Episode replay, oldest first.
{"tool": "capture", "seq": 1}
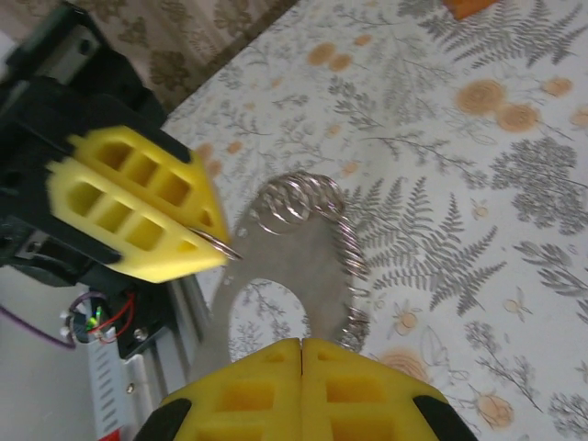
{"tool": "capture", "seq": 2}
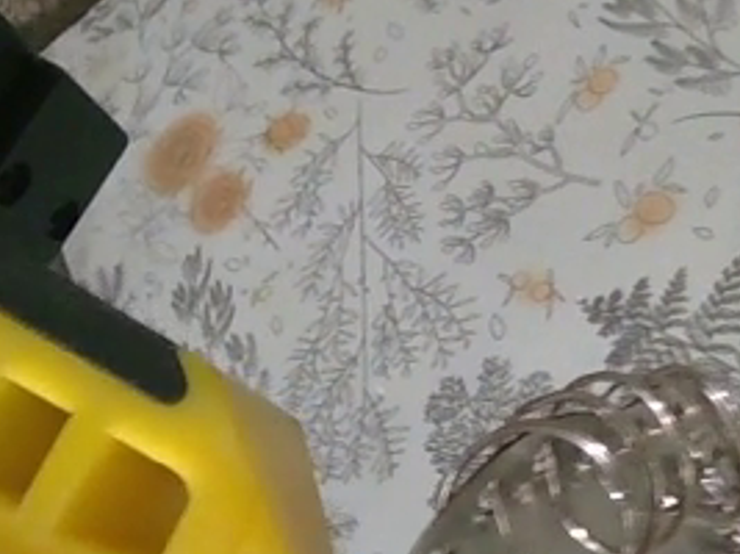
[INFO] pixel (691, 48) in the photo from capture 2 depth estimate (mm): 351
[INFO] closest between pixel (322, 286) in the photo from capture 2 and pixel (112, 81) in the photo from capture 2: pixel (322, 286) in the photo from capture 2
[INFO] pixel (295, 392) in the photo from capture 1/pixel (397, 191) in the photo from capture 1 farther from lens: pixel (397, 191) in the photo from capture 1
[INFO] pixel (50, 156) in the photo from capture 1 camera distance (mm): 120
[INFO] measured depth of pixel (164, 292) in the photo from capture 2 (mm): 434
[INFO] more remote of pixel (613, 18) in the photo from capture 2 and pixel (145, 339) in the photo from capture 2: pixel (613, 18) in the photo from capture 2
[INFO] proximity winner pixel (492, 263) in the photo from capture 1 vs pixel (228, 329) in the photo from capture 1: pixel (492, 263) in the photo from capture 1
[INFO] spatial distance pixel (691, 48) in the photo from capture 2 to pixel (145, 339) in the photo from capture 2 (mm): 287
